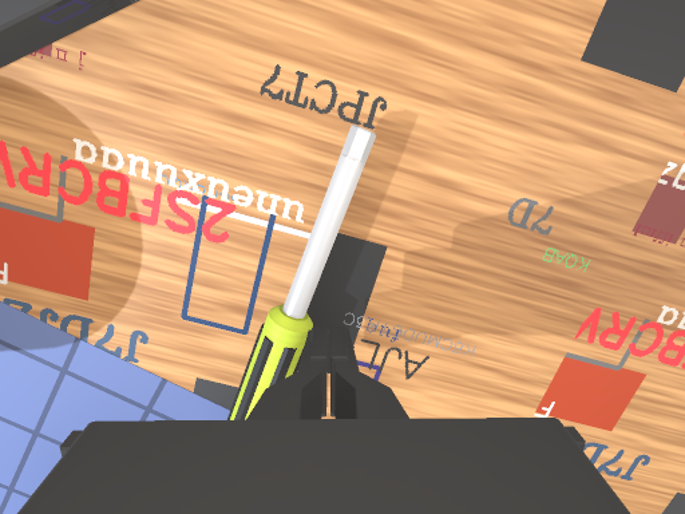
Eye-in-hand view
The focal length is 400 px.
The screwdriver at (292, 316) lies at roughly 15 cm from the camera.
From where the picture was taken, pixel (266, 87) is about 13 cm away.
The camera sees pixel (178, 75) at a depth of 13 cm.
